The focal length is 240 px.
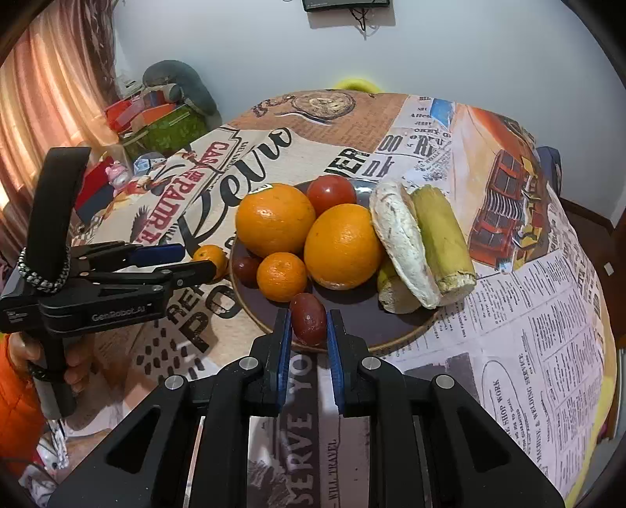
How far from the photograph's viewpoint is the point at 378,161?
0.311 m

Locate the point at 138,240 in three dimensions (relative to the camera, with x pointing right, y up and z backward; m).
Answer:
(-0.226, 0.025, -0.270)

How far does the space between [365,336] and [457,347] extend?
72 mm

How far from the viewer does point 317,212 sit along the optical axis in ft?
0.695

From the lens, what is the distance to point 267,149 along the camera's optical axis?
1.131 ft

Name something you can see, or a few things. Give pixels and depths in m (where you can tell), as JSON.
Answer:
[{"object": "small mandarin", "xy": [281, 276], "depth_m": 0.168}, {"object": "tomato", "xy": [330, 194], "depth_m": 0.209}, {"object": "loose mandarin", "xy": [211, 258]}, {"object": "dark plate", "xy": [352, 324], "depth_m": 0.165}, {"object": "curtain", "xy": [44, 97]}, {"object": "plush toy", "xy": [187, 83], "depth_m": 1.039}]

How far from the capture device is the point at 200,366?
16.0 centimetres

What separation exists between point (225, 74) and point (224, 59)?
10.3cm

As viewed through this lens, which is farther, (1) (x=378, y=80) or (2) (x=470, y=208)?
(1) (x=378, y=80)

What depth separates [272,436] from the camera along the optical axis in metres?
0.123

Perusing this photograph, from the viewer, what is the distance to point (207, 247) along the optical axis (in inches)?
8.37

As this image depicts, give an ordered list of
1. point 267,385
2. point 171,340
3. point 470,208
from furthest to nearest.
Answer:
point 470,208
point 171,340
point 267,385

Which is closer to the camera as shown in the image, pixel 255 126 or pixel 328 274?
pixel 328 274

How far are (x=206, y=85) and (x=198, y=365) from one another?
1.632m

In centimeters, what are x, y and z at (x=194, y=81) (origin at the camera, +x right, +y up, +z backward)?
(-66.9, 107.0, -105.2)

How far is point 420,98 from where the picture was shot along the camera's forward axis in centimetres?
40.4

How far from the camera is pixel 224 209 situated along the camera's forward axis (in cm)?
28.5

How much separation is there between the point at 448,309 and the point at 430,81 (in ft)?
3.969
